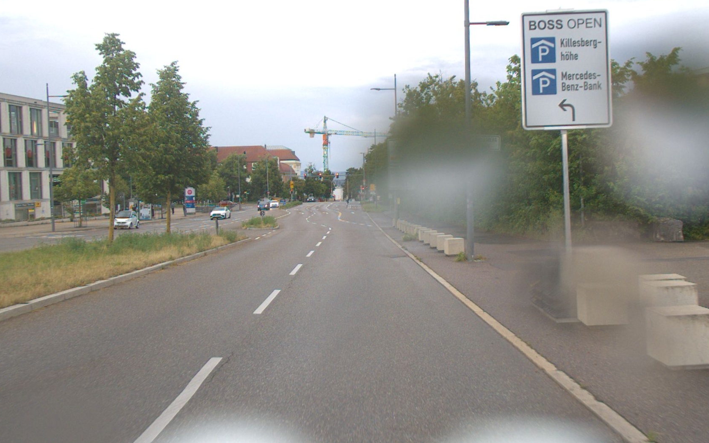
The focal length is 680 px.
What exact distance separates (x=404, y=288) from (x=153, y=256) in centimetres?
828

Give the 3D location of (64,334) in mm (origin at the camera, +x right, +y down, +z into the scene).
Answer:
(-3589, 1327, 8553)

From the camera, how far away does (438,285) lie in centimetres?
1362

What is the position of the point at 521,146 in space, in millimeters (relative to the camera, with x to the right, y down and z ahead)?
(6869, -2939, 28024)

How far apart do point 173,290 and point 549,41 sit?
7817mm

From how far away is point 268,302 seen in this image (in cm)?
1137

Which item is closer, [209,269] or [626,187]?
[209,269]

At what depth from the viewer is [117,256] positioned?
1841 centimetres

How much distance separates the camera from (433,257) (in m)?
20.1

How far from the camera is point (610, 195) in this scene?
919 inches

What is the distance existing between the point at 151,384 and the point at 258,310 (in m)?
4.47

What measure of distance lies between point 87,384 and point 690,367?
17.8 ft

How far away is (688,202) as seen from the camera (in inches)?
883

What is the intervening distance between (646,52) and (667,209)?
23.2 feet

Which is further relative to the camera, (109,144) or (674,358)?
(109,144)

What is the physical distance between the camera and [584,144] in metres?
24.9

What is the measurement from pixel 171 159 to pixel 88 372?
22.5 meters

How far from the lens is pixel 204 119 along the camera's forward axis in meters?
29.7

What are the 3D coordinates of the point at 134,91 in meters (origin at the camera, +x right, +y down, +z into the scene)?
(-7.11, -4.01, 22.25)

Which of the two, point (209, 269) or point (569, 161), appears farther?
point (569, 161)

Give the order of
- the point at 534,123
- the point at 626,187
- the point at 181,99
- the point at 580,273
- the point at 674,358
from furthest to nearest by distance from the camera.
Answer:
the point at 181,99
the point at 626,187
the point at 580,273
the point at 534,123
the point at 674,358

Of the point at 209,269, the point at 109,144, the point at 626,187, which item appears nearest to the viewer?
the point at 209,269

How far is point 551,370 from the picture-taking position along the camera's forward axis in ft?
21.7
